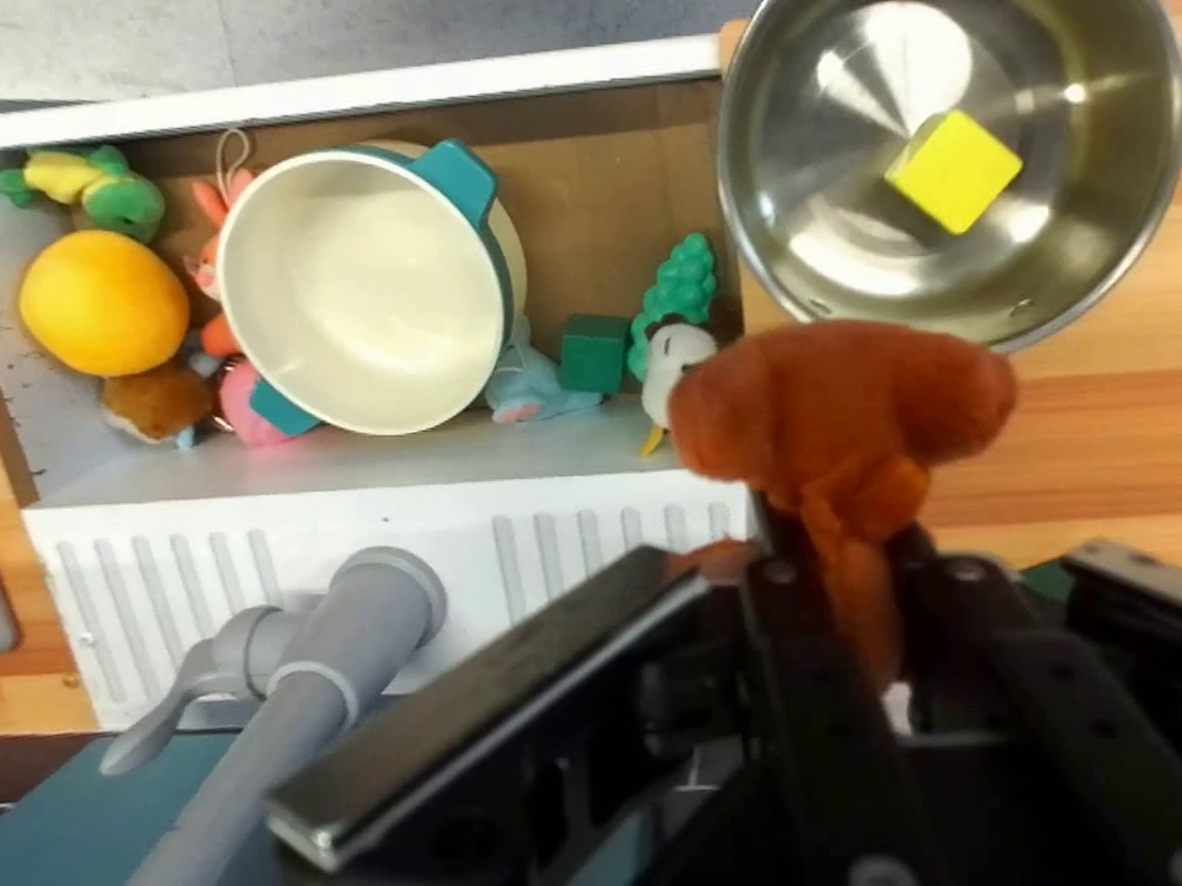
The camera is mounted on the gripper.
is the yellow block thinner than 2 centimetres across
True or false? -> False.
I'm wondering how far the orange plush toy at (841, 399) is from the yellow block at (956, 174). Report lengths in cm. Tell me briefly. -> About 19.9 centimetres.
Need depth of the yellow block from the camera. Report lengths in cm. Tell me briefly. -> I'd say 31.3 centimetres.
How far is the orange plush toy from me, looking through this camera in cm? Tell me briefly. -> Approximately 14.7 centimetres.
